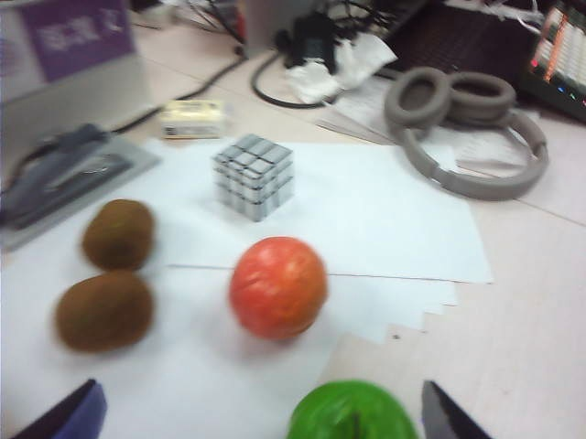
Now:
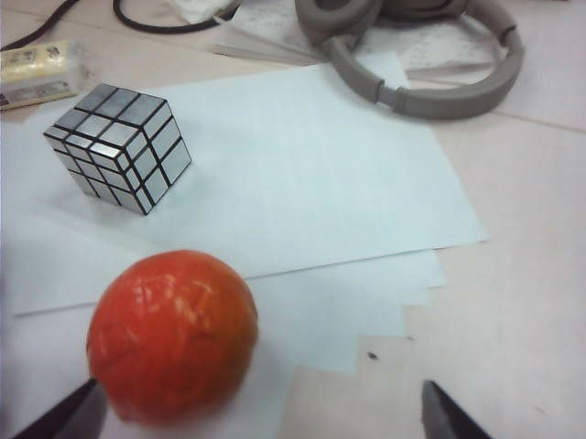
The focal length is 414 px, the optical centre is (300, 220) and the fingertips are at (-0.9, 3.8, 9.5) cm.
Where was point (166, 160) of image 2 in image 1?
[281, 189]
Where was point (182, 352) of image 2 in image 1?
[287, 288]
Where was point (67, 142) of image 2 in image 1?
[226, 165]
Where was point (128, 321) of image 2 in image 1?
[259, 265]
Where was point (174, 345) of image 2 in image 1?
[283, 282]
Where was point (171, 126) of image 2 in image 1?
[290, 168]
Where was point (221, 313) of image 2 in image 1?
[312, 273]
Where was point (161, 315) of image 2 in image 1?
[278, 266]
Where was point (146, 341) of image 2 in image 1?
[268, 278]
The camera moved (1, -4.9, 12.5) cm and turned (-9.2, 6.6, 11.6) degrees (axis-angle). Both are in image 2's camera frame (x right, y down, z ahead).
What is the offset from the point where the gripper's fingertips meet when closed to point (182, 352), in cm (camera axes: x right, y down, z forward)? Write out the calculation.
In image 1: (287, 288)
Lens distortion: small
Corrected for the turn = (287, 288) rotated by (9.2, -6.6, -11.6) degrees = (247, 228)
Disparity in y = 228 - 352 = -124 px
Pixels from centre = 228 - 220 = 8 px
Depth = (focal length * move down - pixels from centre * move ahead) / disparity = (414 * (-4.9) - 8 * 12.5) / (-124) = (-2028.6 - 100) / (-124) = -2128.6 / (-124) = 17.2 cm
Right of the camera = (x - centre x) * depth / focal length = (182 - 300) * 17.2 / 414 = -4.9 cm
Down from the camera = (y - centre y) * depth / focal length = (352 - 220) * 17.2 / 414 = 5.5 cm
From the fingertips = (right, down, depth) - fingertips = (-4.9, 5.5, 17.2) - (-0.9, 3.8, 9.5) = (-4.0, 1.7, 7.7) cm
Between the fingers? no
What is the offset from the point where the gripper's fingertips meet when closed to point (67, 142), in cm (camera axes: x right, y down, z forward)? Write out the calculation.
In image 1: (226, 165)
Lens distortion: small
Corrected for the turn = (226, 165) rotated by (9.2, -6.6, -11.6) degrees = (155, 115)
Disparity in x = 155 - 67 = 88 px
Pixels from centre = 155 - 300 = -145 px
Depth = (focal length * move right - pixels from centre * move ahead) / disparity = (414 * 1 - (-145) * 12.5) / 88 = (414 - (-1812.5)) / 88 = 2226.5 / 88 = 25.3 cm
Right of the camera = (x - centre x) * depth / focal length = (67 - 300) * 25.3 / 414 = -14.2 cm
Down from the camera = (y - centre y) * depth / focal length = (142 - 220) * 25.3 / 414 = -4.8 cm
From the fingertips = (right, down, depth) - fingertips = (-14.2, -4.8, 25.3) - (-0.9, 3.8, 9.5) = (-13.3, -8.6, 15.8) cm
Between the fingers? no
